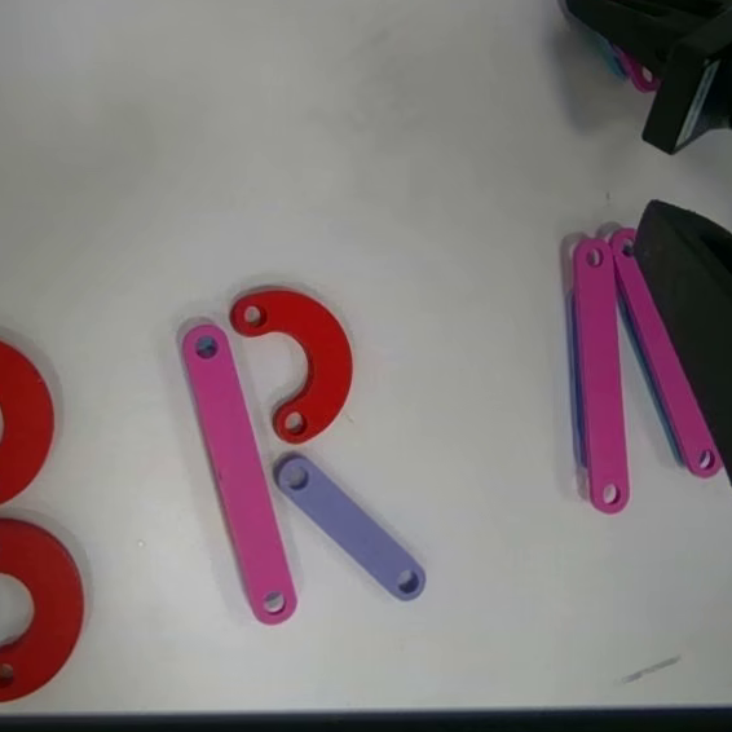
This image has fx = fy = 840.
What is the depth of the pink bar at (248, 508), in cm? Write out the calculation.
Actual span ≈ 13.3 cm
Edge pixels: (199, 325), (279, 622)
Apparent span = √((279 - 199)² + (622 - 325)²) = 308 px
Depth = focal length × actual span / apparent span = 840 × 13.3 / 308 = 36.3 cm
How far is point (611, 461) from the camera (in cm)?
39.5
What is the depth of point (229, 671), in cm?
36.0
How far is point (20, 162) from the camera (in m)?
0.352
